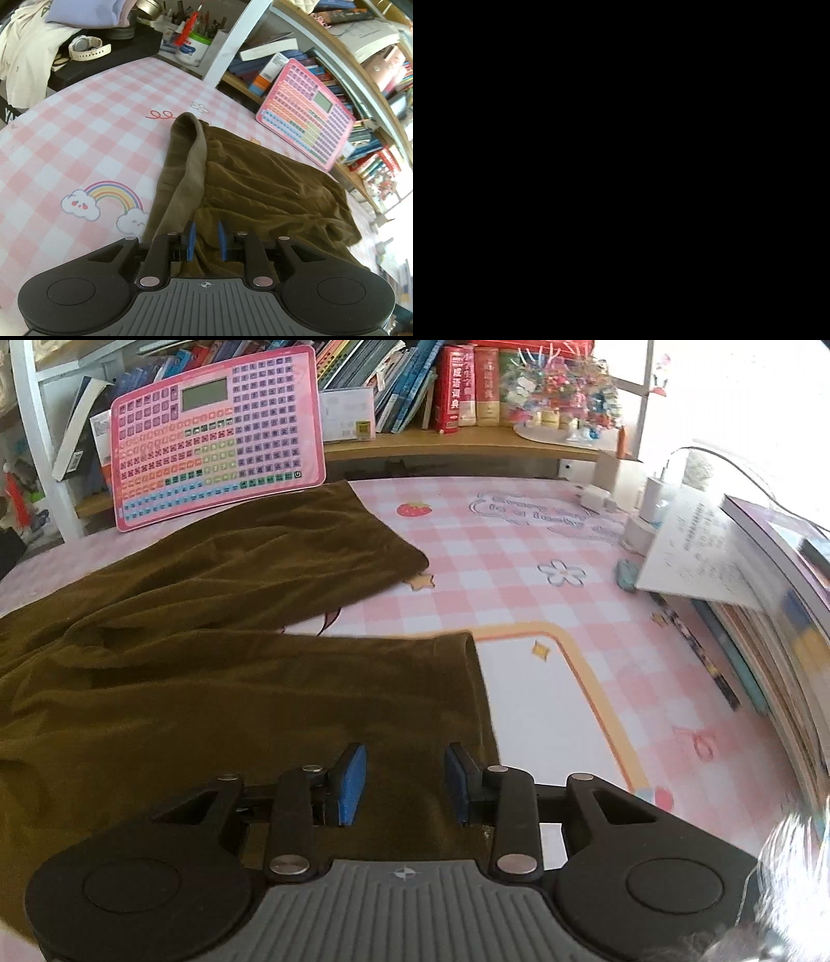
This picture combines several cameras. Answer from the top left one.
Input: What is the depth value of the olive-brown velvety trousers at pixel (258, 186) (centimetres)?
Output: 26.9 centimetres
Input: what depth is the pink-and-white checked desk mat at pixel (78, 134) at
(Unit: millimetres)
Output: 201 millimetres
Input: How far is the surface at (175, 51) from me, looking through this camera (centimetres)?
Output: 50.5 centimetres
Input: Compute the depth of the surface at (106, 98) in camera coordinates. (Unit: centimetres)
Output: 26.6 centimetres
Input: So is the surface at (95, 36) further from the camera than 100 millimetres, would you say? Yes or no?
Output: Yes
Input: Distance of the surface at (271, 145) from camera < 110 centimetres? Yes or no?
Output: Yes
